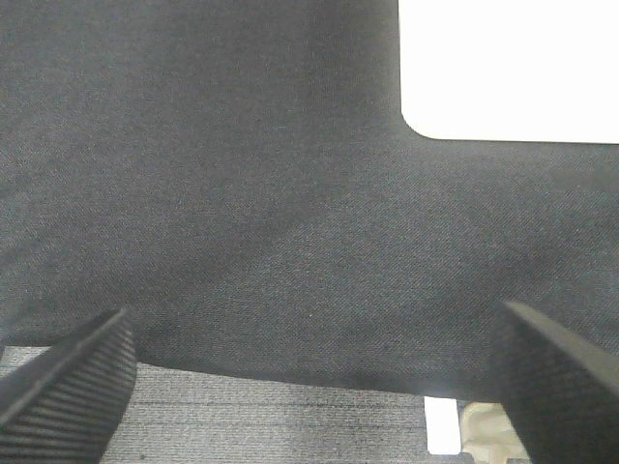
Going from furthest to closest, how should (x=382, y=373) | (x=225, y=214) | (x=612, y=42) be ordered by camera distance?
(x=612, y=42) > (x=225, y=214) > (x=382, y=373)

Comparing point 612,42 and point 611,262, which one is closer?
point 611,262

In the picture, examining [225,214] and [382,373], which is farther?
[225,214]

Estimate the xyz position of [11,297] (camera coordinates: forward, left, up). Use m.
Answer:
(0.350, 0.214, -0.059)

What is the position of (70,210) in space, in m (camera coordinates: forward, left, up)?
(0.385, 0.189, 0.004)

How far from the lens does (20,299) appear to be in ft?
1.15

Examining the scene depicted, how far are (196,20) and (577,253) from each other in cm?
40.4

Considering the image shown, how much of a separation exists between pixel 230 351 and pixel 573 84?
35.4 centimetres

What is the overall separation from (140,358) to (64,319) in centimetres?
6.4

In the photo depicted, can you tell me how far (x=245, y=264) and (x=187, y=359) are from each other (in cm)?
7.6

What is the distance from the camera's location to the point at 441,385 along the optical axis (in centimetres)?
31.3

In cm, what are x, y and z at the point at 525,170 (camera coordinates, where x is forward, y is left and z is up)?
(38.7, -17.1, 3.6)

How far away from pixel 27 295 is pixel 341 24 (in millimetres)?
362

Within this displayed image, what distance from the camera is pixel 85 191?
0.39 m

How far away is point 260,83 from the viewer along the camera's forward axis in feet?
1.46

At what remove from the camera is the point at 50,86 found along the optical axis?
452 millimetres

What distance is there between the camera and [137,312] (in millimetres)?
342

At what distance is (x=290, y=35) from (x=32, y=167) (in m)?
0.26

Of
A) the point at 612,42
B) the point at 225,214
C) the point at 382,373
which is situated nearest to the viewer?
the point at 382,373

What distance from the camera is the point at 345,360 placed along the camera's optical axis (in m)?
0.32

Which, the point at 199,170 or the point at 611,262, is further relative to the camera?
the point at 199,170

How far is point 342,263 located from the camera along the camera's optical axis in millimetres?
354

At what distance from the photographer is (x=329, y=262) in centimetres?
35.5
